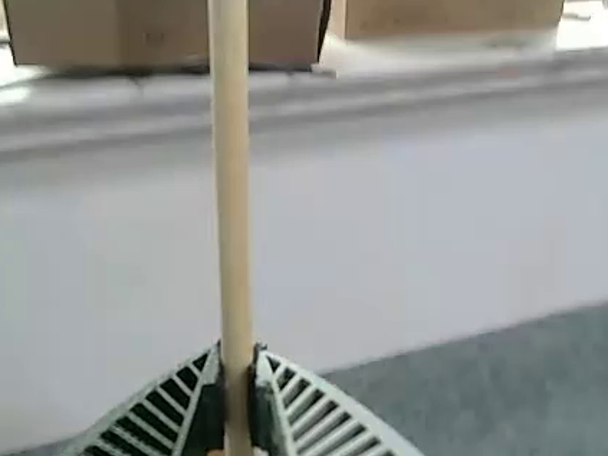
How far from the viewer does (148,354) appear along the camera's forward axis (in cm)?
46.9

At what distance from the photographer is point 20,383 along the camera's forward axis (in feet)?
1.441

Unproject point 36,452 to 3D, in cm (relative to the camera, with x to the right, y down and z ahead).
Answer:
(-19.8, 16.6, 46.4)

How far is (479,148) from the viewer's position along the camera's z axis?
0.505m

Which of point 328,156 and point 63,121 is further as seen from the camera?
point 328,156

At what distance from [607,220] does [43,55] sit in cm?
48.1

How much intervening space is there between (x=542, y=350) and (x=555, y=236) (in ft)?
0.326

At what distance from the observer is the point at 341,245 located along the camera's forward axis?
0.493 meters

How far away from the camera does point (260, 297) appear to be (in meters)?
0.484

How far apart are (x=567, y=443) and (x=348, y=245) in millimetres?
211

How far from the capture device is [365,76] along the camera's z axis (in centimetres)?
41.7

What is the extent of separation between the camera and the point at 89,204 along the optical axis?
40.4 cm

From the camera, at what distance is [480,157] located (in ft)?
1.668

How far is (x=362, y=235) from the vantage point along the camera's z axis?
0.497m

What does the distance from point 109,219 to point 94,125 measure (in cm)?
6.9

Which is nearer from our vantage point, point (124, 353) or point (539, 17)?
point (124, 353)

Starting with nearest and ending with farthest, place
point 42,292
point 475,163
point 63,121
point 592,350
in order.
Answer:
point 63,121
point 42,292
point 475,163
point 592,350

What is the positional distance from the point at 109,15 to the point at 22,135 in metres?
0.084

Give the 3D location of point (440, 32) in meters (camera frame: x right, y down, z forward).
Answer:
(0.101, -0.145, 0.502)

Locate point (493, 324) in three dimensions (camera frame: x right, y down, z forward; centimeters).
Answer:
(17.1, 8.8, 59.6)

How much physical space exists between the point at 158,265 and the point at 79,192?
0.076m

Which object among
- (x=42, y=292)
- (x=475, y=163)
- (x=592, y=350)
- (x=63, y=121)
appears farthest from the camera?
(x=592, y=350)

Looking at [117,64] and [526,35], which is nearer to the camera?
[117,64]
